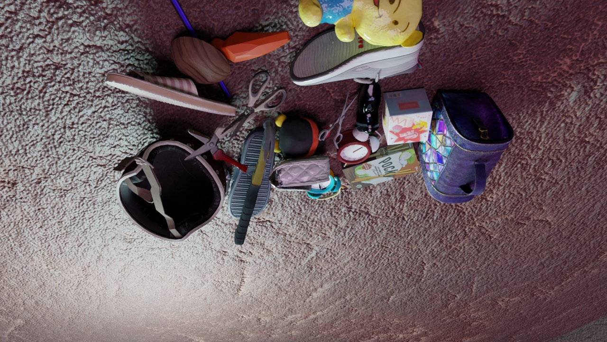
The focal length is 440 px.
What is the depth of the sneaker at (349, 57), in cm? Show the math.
Opposite edges: (293, 59), (420, 47)
Actual size across the line of sight: about 24.8 cm
Apparent size = sqrt((420 - 293)^2 + (59 - 47)^2) = 128 px
Distance from the camera = focal length * actual size / apparent size = 440 * 24.8 / 128 = 85.2 cm
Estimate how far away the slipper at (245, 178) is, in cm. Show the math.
Opposite edges: (256, 127), (239, 218)
Actual size across the line of sight: about 23.2 cm
Apparent size = sqrt((256 - 239)^2 + (218 - 127)^2) = 93 px
Distance from the camera = focal length * actual size / apparent size = 440 * 23.2 / 93 = 109.8 cm
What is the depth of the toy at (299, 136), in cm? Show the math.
Opposite edges: (276, 139), (324, 139)
Actual size across the line of sight: about 11.1 cm
Apparent size = 324 - 276 = 48 px
Distance from the camera = focal length * actual size / apparent size = 440 * 11.1 / 48 = 101.8 cm
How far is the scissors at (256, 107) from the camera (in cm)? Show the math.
Opposite edges: (268, 72), (230, 138)
Actual size across the line of sight: about 16.0 cm
Apparent size = sqrt((268 - 230)^2 + (138 - 72)^2) = 76 px
Distance from the camera = focal length * actual size / apparent size = 440 * 16.0 / 76 = 92.6 cm
